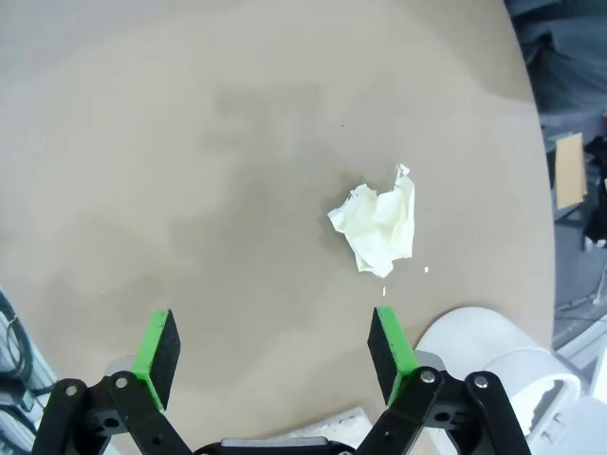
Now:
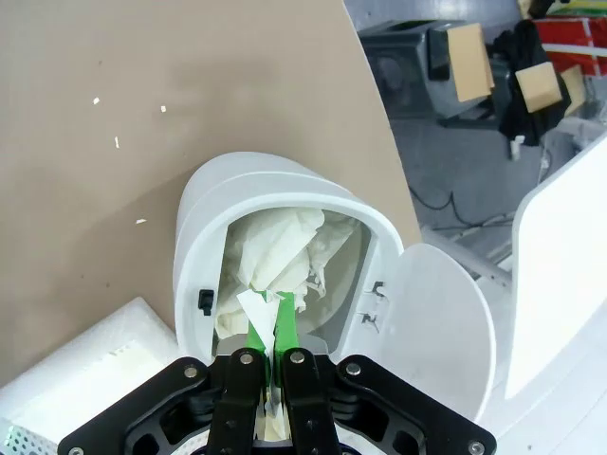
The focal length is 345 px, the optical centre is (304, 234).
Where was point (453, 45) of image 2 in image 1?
[559, 156]
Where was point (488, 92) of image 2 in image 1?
[581, 199]
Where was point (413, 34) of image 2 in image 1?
hidden
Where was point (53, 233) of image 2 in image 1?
[301, 356]
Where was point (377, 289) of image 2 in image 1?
[556, 417]
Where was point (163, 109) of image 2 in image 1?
[426, 271]
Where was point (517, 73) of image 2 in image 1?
[605, 180]
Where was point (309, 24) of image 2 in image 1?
[529, 208]
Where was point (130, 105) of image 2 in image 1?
[402, 264]
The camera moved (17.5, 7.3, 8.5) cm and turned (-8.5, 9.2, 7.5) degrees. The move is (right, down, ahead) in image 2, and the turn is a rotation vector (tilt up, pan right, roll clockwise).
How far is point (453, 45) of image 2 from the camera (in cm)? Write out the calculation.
In image 1: (559, 156)
Lens distortion: too large to triangulate
Estimated depth ≈ 80.0 cm
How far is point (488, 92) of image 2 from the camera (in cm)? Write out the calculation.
In image 1: (581, 199)
Lens distortion: too large to triangulate
Estimated depth ≈ 89.2 cm
